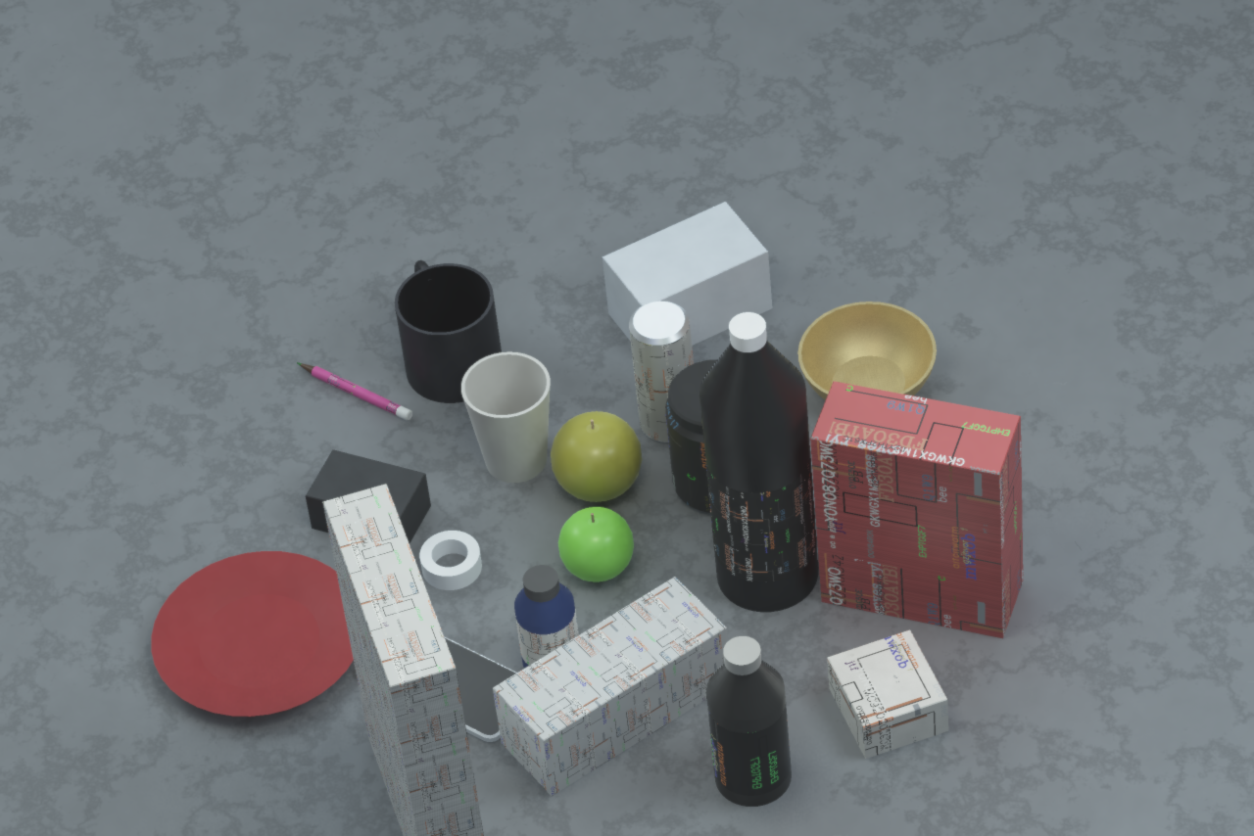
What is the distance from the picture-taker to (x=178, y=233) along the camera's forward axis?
4.113 meters

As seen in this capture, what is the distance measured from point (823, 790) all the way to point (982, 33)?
36.39 inches

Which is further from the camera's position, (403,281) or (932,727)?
(403,281)

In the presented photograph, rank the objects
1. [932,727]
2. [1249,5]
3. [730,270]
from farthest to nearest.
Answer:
1. [1249,5]
2. [730,270]
3. [932,727]

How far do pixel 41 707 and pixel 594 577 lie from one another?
1.592 feet

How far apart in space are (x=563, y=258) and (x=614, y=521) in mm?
382

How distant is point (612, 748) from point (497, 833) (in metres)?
0.122

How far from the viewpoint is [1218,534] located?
3.767 m

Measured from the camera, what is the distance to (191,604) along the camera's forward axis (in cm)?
378.7

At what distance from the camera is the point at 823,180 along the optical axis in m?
4.095

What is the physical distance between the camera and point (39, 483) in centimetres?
391.2

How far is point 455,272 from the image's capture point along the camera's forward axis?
12.914 ft

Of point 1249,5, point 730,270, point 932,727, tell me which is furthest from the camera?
point 1249,5

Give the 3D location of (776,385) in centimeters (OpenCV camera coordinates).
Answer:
(12.2, -2.7, 356.9)

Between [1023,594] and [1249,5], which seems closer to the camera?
[1023,594]

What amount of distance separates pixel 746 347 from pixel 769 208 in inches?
21.70

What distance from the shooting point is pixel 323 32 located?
14.065 feet

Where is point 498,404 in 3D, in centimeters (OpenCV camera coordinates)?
(-11.4, -1.2, 387.3)

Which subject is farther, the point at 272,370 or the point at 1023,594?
the point at 272,370

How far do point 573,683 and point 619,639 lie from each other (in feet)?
0.193

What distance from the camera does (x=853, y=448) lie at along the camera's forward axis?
3586mm

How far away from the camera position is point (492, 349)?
12.865 feet

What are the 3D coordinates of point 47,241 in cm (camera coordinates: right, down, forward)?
(-54.6, -16.7, 412.0)
